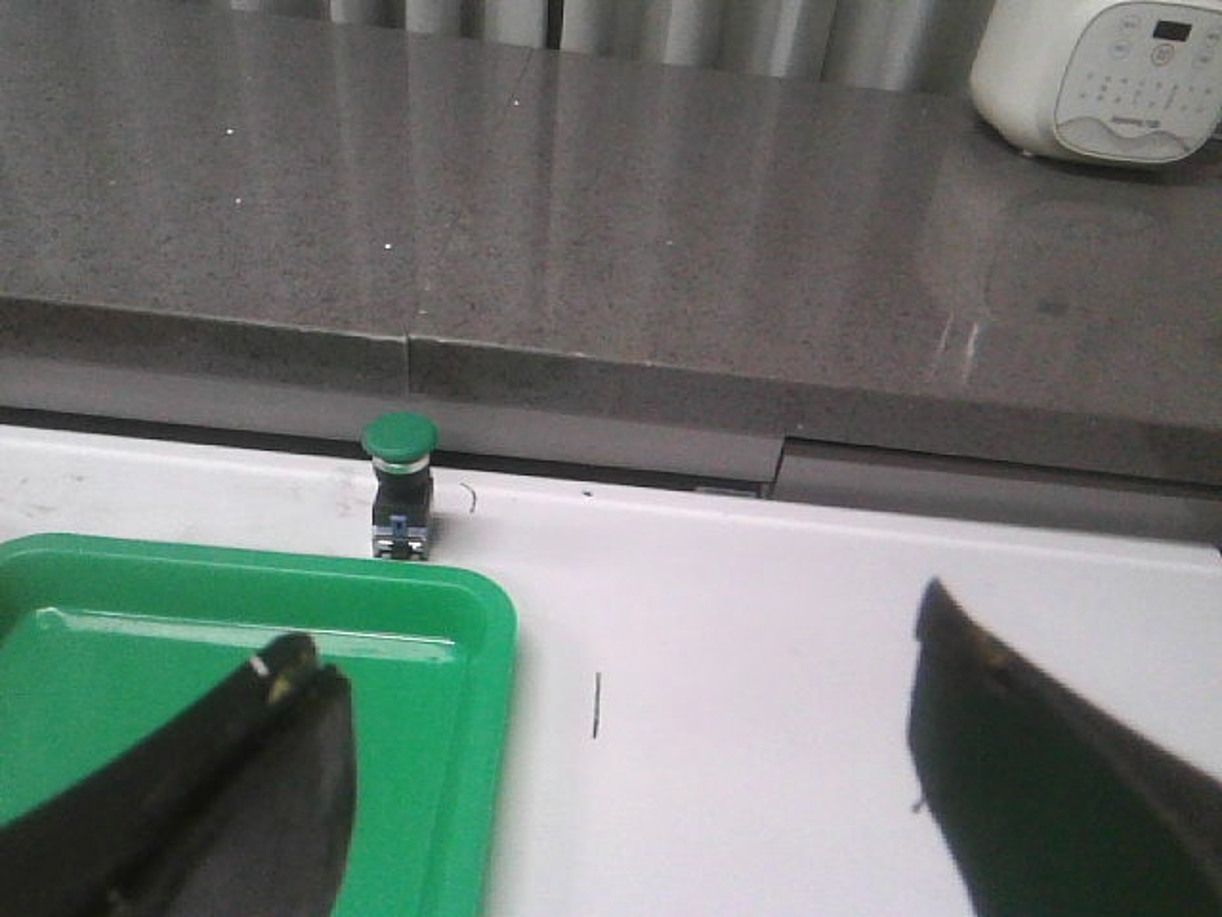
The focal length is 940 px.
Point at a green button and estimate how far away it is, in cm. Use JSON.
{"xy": [401, 438], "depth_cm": 48.3}
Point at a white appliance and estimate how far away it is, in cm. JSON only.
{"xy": [1093, 81], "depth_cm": 80.2}
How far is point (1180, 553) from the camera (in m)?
0.586
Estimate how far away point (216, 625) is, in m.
0.463
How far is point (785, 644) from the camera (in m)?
0.492
